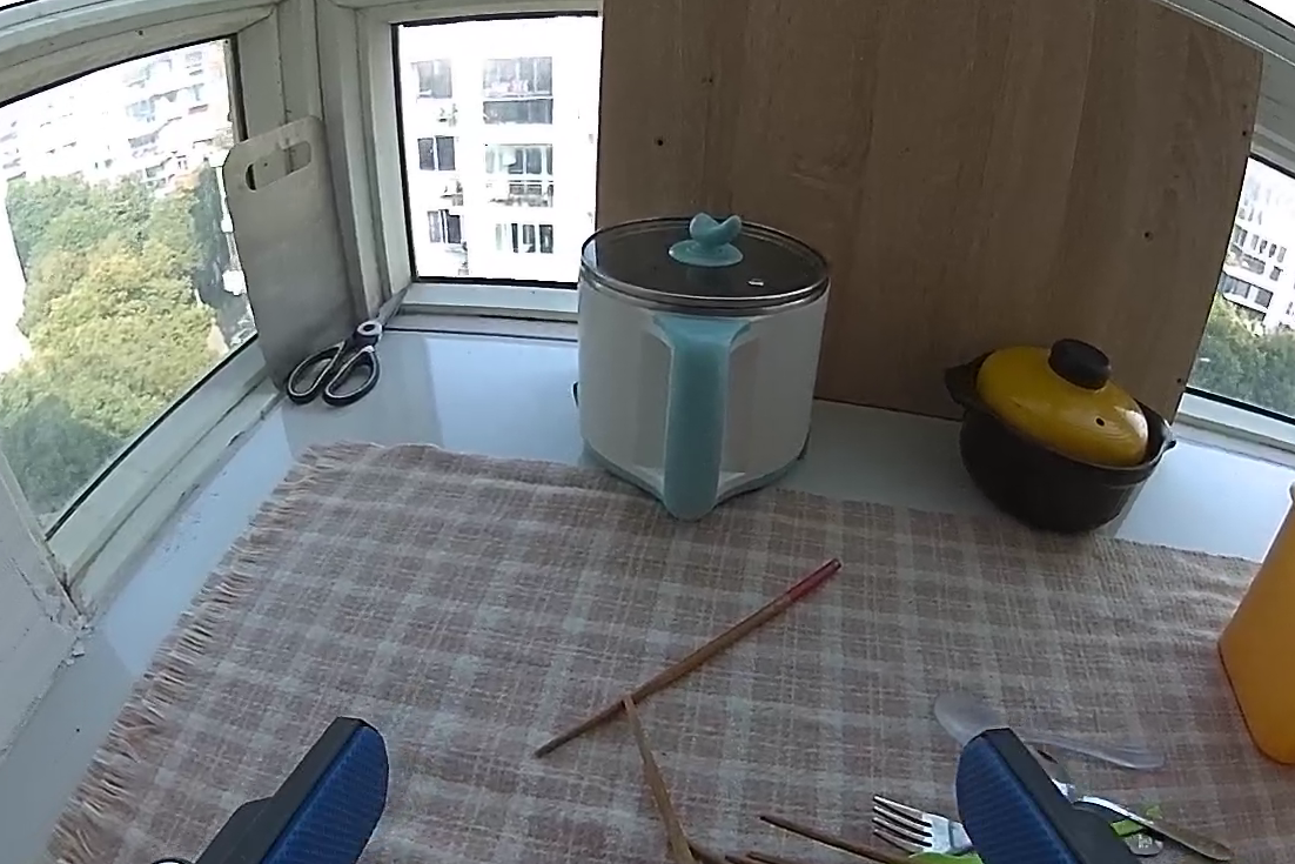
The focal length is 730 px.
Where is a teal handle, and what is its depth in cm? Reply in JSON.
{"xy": [697, 340], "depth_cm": 39.0}
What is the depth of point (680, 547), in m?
0.461
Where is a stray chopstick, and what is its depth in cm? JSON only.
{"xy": [651, 770], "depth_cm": 33.3}
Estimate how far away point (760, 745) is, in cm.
35.4
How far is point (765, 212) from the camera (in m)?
0.528
